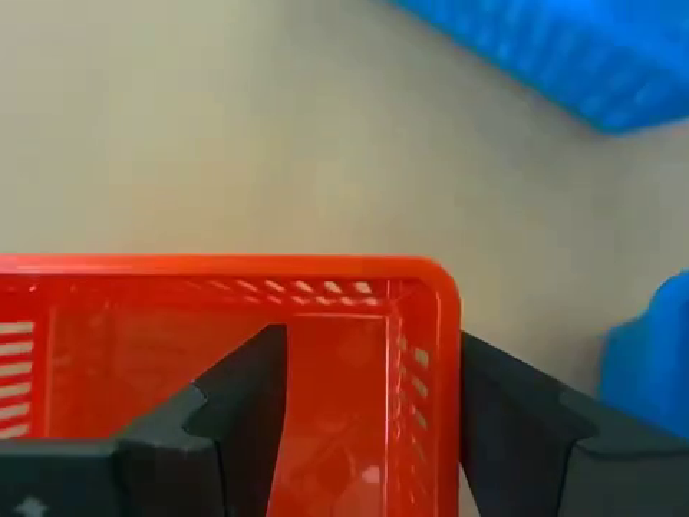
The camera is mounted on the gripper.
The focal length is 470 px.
Sighting down the gripper, is the blue basket at (642, 65) within 0.04m of that line? Answer: No.
If the hand keeps moving straight where it points, how far until the fingertips are level with the red basket at (26, 346)? I need it in meters. Round it. Answer: ~0.03m.
What is the two-direction offset between the gripper axis and the red basket at (26, 346)? I need it in meters. Round it. Answer: Left: 0.11m / down: 0.02m.
How far does the blue basket at (642, 65) lie from the point of view of this shot? I need it in meters. Round it. Answer: ~0.10m.
